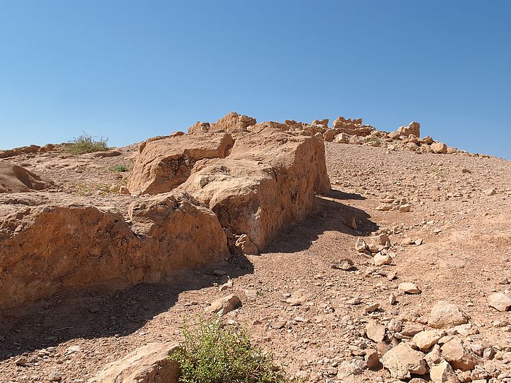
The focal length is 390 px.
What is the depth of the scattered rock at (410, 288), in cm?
450.4
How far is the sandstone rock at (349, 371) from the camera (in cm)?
304.1
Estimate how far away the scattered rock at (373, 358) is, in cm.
313.9
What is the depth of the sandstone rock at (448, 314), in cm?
373.8
